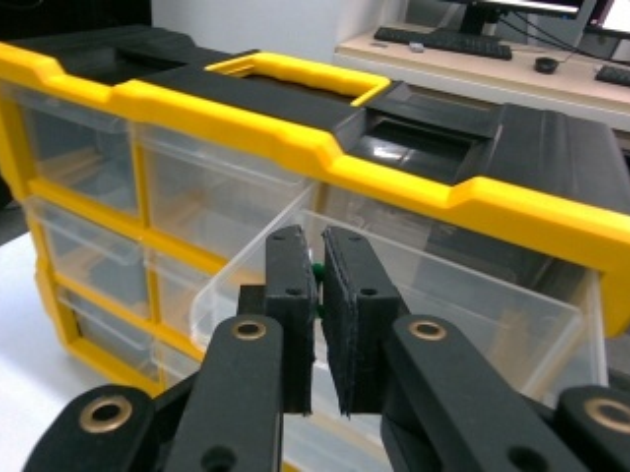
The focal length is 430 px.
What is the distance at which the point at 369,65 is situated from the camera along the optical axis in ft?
4.26

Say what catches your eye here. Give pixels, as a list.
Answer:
- small green pin (317, 272)

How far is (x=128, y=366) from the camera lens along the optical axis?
16.14 inches

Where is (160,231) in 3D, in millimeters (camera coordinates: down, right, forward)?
(-3, -106, 284)

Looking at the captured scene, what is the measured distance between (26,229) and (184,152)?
1.62 m

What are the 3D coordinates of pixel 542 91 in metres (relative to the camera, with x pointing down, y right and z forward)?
(-0.378, 0.589, 1.167)

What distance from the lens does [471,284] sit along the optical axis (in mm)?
174

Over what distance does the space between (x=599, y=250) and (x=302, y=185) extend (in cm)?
12.0

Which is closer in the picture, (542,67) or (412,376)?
(412,376)

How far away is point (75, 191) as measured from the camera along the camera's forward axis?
0.31 meters

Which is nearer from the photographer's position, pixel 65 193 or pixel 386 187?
pixel 386 187

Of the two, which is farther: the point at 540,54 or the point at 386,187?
the point at 540,54

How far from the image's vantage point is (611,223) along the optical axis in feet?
0.54

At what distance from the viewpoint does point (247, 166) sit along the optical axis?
216 mm

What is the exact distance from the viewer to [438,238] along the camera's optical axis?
0.654ft

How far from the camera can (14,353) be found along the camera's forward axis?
43.2 cm

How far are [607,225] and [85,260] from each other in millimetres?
348

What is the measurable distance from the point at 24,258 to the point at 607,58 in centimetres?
183.0
